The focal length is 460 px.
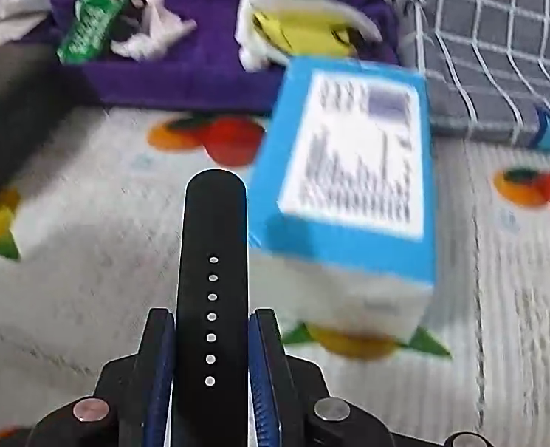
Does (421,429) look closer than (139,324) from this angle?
Yes

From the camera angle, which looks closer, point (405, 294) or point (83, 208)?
point (405, 294)

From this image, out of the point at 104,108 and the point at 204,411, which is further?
the point at 104,108

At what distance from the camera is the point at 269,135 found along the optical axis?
22.7cm

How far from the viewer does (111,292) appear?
23.1 cm

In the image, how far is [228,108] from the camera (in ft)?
1.05

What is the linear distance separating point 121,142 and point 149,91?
45 mm

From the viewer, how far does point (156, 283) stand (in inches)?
9.31

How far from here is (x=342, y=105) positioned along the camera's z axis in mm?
243

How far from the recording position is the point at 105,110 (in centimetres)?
33.6

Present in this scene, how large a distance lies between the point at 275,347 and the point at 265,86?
0.784 ft

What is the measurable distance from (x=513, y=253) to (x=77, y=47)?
0.38 meters

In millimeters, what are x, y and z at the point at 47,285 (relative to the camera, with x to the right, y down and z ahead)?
(-127, 36, 231)

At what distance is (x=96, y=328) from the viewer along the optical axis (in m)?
0.22

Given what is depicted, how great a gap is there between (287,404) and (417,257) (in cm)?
11.5

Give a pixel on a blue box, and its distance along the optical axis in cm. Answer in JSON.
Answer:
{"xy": [342, 178], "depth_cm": 20.7}

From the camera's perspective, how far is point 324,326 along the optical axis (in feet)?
0.72

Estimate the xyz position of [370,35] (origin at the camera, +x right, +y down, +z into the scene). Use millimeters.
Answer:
(66, -123, 278)
